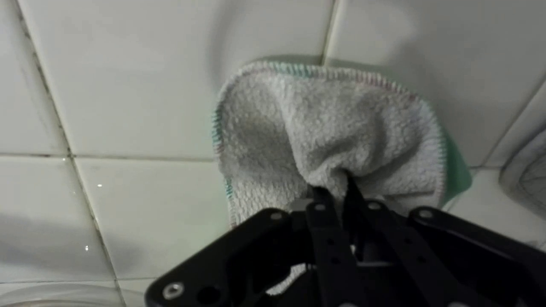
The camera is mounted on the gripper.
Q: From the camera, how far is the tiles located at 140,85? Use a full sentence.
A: In this image, the depth of the tiles located at 140,85 is roughly 0.128 m.
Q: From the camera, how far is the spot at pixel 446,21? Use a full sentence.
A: In this image, the depth of the spot at pixel 446,21 is roughly 0.124 m.
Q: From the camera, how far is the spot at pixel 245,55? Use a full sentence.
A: In this image, the depth of the spot at pixel 245,55 is roughly 0.125 m.
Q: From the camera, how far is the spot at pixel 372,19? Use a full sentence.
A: In this image, the depth of the spot at pixel 372,19 is roughly 0.121 m.
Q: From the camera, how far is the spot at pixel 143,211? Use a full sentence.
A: In this image, the depth of the spot at pixel 143,211 is roughly 0.175 m.
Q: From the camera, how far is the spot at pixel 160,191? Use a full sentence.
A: In this image, the depth of the spot at pixel 160,191 is roughly 0.166 m.
